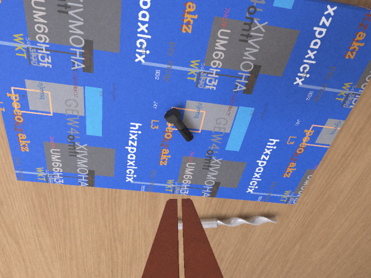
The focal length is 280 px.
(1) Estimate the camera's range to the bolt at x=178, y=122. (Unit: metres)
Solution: 0.178 metres.
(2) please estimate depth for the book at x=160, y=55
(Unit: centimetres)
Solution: 15.9 centimetres.
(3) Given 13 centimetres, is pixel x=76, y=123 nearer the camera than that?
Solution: Nope.
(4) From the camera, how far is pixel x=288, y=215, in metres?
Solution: 0.272 metres.
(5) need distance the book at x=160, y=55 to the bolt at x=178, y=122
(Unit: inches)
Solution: 1.7 inches.
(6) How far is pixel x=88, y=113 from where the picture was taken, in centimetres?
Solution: 17.9 centimetres.
